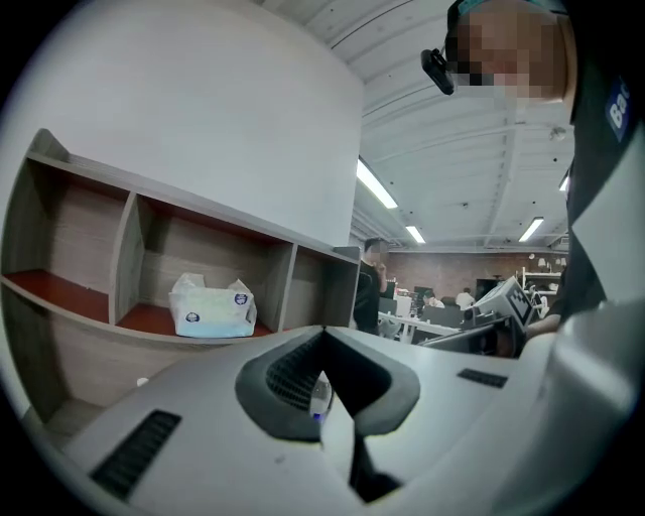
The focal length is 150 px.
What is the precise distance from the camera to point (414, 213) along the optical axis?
10.722 feet

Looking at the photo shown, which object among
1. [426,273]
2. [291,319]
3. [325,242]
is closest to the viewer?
[291,319]

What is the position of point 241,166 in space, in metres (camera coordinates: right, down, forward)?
(-0.230, -0.250, 0.363)

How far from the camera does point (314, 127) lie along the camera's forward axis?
1.767 ft

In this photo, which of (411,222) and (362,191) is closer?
(362,191)

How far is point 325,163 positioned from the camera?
58.1 centimetres

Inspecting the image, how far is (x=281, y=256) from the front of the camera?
353 millimetres

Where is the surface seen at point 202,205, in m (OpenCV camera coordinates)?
(-0.277, -0.115, 0.285)

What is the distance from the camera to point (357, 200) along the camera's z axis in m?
3.228

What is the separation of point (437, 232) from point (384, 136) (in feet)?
11.961

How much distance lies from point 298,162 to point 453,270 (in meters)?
5.894

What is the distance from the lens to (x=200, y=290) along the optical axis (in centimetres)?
22.5

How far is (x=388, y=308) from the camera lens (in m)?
2.398

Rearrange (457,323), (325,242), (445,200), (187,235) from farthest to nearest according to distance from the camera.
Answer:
(445,200), (457,323), (325,242), (187,235)

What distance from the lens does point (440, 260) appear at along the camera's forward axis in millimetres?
4514

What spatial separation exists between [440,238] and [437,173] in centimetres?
323.8

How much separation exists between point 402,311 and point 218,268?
103.79 inches

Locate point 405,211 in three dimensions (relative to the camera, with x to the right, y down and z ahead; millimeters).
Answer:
(1959, -1046, 3272)

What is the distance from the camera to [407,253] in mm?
5385

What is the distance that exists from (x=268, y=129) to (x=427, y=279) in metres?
5.854

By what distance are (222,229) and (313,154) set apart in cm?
45.7

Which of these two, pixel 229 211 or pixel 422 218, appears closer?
pixel 229 211

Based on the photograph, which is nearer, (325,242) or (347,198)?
(325,242)
